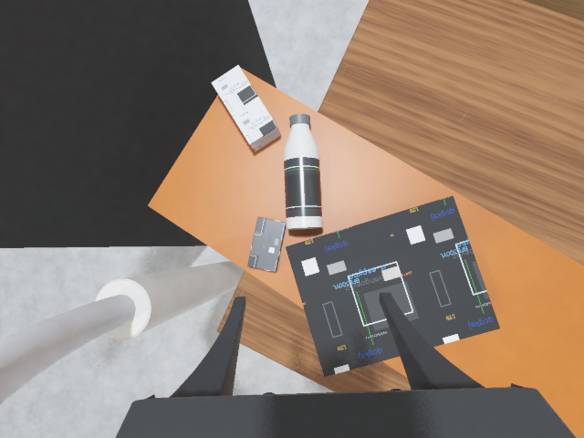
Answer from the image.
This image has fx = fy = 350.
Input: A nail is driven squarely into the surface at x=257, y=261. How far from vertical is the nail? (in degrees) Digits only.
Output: 0
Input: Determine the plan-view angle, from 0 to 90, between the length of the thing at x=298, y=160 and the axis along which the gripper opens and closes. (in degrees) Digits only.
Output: 89
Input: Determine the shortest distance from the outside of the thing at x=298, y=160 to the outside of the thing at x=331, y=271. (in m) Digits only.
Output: 0.01
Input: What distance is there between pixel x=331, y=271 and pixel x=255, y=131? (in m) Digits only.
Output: 0.22
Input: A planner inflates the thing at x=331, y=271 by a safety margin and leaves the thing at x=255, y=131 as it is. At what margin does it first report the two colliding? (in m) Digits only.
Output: 0.15
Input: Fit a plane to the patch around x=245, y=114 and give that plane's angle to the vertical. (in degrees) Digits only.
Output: 90
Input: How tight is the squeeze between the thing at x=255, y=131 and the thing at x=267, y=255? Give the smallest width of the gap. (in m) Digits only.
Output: 0.10
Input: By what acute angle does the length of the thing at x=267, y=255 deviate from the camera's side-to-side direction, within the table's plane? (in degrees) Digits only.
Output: 78
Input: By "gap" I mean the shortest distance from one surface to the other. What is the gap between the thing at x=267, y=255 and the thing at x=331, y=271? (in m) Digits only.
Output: 0.01
